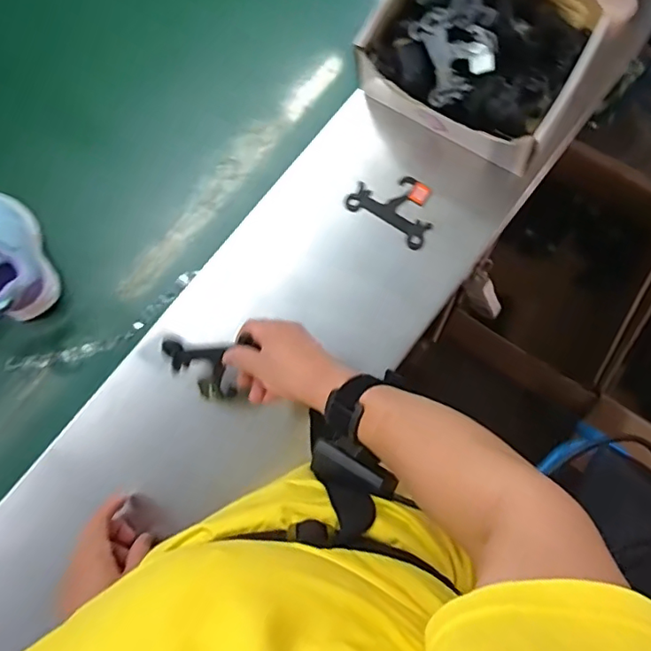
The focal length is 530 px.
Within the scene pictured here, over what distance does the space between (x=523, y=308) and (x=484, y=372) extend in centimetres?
27.5

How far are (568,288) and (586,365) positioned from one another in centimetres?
18.0

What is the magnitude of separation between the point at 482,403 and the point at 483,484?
2.624 feet

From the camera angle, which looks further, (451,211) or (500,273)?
(500,273)

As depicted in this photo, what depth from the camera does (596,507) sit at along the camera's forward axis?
0.683 m

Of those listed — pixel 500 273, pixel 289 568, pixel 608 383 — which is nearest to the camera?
pixel 289 568

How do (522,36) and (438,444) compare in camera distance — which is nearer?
(438,444)

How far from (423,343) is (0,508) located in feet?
2.323

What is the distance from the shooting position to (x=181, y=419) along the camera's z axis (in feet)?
2.037

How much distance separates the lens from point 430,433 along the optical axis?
35.3 centimetres

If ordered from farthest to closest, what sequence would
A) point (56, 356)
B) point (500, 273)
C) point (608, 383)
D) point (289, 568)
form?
point (500, 273), point (608, 383), point (56, 356), point (289, 568)

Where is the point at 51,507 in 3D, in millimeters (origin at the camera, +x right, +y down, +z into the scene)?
(-273, 179, 606)

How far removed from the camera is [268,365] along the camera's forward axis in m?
0.496

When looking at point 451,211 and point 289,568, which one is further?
point 451,211

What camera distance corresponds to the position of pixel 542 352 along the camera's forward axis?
1227mm

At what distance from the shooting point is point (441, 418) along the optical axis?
1.180ft

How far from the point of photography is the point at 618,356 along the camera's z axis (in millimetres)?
998

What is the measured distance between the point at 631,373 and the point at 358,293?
3.015 feet

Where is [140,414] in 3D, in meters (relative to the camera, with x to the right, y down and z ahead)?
(-0.195, 0.090, 0.620)

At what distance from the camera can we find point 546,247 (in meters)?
1.204

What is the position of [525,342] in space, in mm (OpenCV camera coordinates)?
(486, 35, 1245)

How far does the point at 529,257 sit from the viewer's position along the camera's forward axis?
1.224 m

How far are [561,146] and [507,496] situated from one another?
0.448 metres
